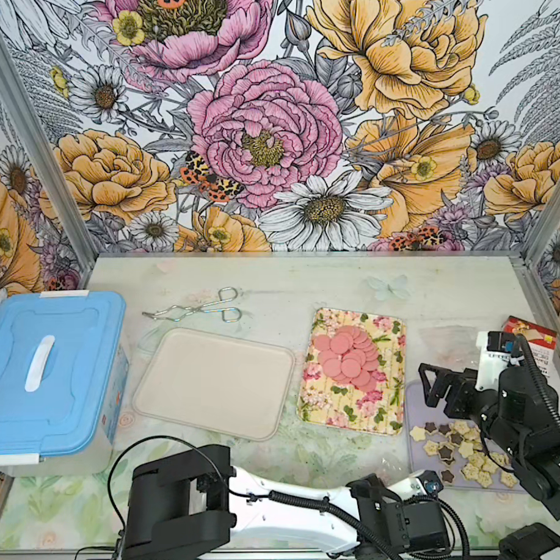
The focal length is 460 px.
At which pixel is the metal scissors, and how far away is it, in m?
(226, 296), 1.156 m
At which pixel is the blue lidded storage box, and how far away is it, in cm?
(45, 391), 78.8 cm
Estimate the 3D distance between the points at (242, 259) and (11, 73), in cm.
64.5
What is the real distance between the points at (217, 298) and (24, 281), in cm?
41.8
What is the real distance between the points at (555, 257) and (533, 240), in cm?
7.0
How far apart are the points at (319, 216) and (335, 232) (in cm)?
7.3
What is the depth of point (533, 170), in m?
1.088
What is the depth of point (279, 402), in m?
0.958
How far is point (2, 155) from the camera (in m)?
0.911
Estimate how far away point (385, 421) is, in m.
0.939
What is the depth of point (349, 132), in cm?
101.9
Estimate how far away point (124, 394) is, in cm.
97.1
